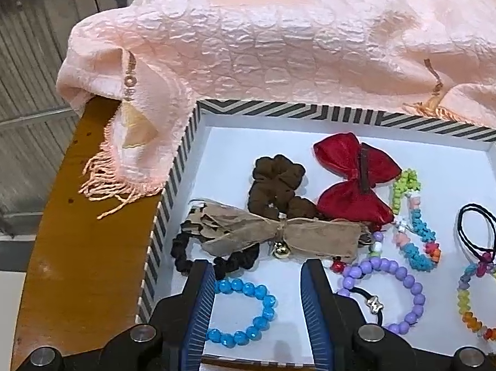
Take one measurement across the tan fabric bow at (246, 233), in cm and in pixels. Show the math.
Real span ~ 13.2 cm
Edges: (183, 224), (356, 249)
Span in the image = sqrt((356 - 183)**2 + (249 - 224)**2) = 175 px
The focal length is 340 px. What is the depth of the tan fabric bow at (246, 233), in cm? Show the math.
Distance from the camera = focal length * real span / span in the image = 340 * 13.2 / 175 = 25.6 cm
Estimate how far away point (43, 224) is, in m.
0.287
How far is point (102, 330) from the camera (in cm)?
22.8
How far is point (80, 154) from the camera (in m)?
0.342
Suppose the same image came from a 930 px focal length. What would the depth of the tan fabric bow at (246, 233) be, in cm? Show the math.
Distance from the camera = focal length * real span / span in the image = 930 * 13.2 / 175 = 70.1 cm
